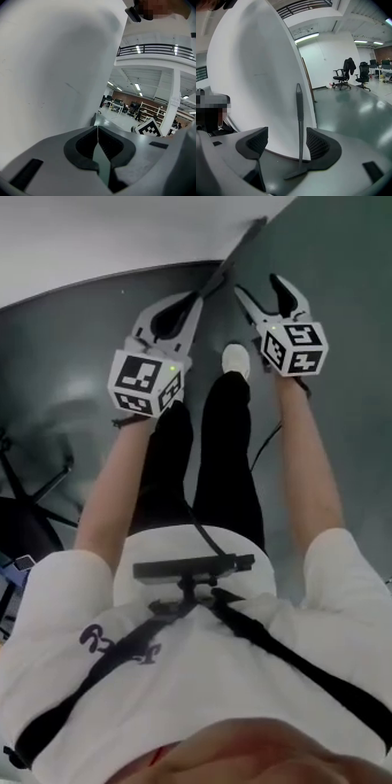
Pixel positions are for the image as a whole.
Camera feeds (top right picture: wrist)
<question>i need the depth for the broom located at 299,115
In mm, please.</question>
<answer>181 mm</answer>
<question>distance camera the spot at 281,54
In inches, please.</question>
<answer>6.0 in</answer>
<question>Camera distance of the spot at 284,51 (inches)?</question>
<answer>5.8 in</answer>
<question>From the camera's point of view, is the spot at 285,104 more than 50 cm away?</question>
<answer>nope</answer>
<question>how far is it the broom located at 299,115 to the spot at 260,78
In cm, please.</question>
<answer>20.4 cm</answer>
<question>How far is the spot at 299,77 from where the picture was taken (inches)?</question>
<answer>6.8 in</answer>
